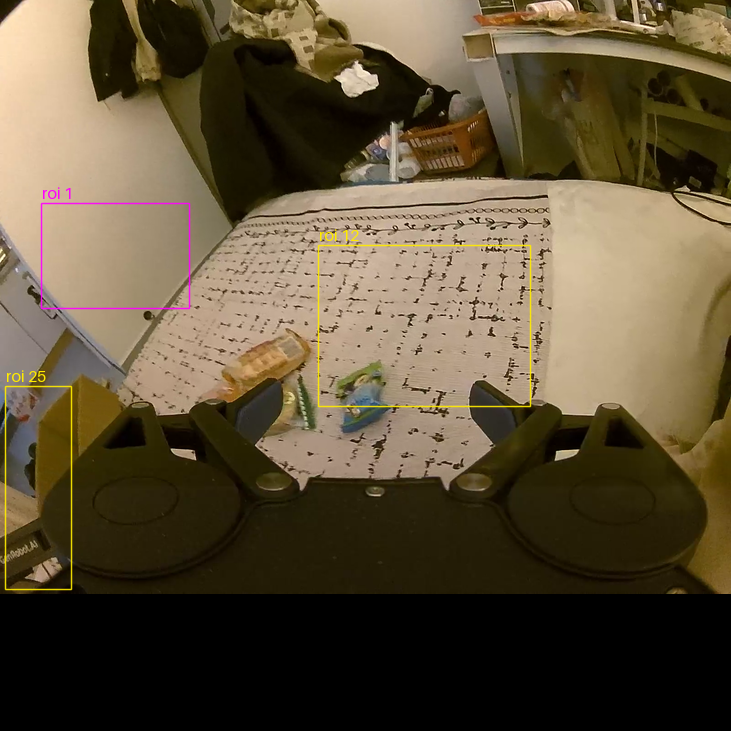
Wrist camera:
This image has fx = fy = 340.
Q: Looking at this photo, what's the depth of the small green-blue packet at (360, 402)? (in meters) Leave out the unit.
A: 0.270
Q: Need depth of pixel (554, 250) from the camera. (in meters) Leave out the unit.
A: 0.338
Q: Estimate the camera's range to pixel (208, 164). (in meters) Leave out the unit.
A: 1.412
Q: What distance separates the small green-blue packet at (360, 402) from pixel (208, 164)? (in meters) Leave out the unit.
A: 1.575
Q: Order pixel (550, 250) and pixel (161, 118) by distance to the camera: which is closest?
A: pixel (550, 250)
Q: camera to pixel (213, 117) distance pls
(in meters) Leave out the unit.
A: 0.571
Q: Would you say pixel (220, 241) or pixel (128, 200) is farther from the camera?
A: pixel (220, 241)
